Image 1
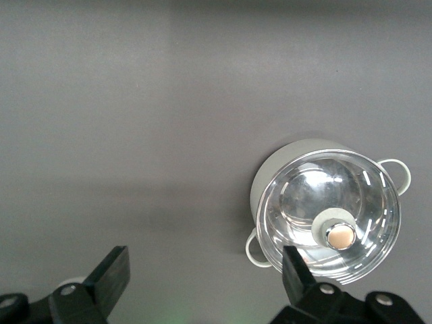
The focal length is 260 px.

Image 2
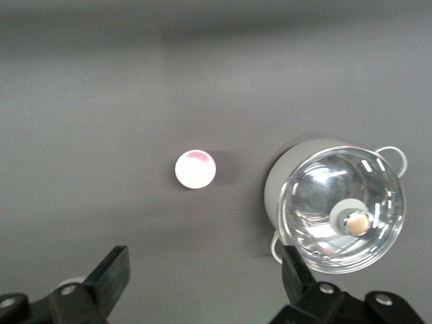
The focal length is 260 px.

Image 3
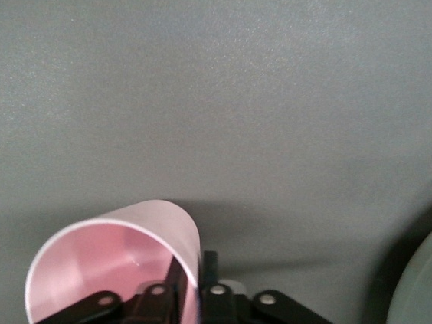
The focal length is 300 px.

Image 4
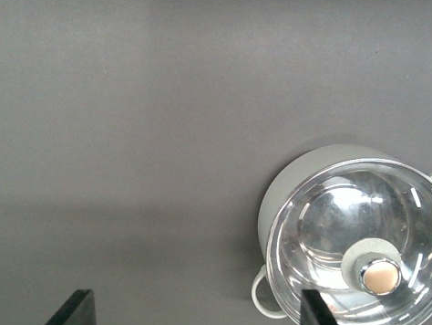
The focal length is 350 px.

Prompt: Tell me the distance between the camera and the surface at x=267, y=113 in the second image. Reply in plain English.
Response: Close to 580mm.

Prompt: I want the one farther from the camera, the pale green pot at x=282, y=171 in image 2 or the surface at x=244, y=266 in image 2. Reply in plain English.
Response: The surface at x=244, y=266 in image 2.

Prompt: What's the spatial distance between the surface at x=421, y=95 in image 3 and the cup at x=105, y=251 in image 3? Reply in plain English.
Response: They're about 234mm apart.

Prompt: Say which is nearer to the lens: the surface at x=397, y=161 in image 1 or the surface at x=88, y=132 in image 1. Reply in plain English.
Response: Pretty sure it's the surface at x=397, y=161 in image 1.

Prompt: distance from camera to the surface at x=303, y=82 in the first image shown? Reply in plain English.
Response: Depth: 523mm.

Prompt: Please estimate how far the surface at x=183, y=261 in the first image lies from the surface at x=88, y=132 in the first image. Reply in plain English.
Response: Estimated: 363mm.

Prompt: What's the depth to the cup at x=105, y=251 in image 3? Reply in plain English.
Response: Looks like 183mm.

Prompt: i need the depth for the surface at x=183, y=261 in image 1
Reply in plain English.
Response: Approximately 615mm.

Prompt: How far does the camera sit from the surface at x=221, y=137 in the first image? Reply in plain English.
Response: About 552mm.

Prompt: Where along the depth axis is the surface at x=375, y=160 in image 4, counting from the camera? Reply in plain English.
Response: It's about 418mm away.

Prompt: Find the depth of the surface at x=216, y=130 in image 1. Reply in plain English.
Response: I'd say 550mm.

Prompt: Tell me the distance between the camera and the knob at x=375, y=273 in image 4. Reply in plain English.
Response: 376mm, roughly.

